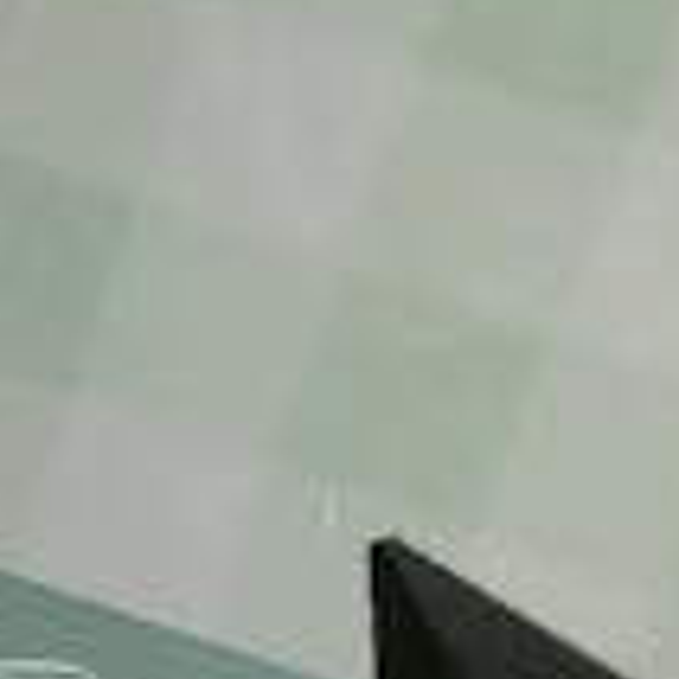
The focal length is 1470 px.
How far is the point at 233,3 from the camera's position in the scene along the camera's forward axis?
25.7 cm

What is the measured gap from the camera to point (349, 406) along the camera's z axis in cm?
27.6

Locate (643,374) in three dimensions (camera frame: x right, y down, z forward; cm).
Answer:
(5.4, 0.6, 27.4)

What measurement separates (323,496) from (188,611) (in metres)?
0.035

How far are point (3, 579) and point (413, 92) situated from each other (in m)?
0.122

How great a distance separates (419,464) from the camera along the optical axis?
0.278m

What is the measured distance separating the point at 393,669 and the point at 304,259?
10.2 cm

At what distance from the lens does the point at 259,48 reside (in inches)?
10.21

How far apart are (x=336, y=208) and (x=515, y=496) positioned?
64 mm

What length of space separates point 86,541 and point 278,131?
8.7 centimetres

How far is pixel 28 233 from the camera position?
10.51 inches

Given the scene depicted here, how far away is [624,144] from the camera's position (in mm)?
264

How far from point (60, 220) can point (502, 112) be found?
0.082 metres

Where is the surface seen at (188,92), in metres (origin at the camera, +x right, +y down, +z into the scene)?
(-0.027, -0.044, 0.261)

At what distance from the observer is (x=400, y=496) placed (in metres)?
0.280

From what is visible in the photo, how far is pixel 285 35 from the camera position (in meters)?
0.259

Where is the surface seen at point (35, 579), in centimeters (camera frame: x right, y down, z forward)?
(-5.9, 4.7, 28.3)

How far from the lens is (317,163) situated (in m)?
0.265
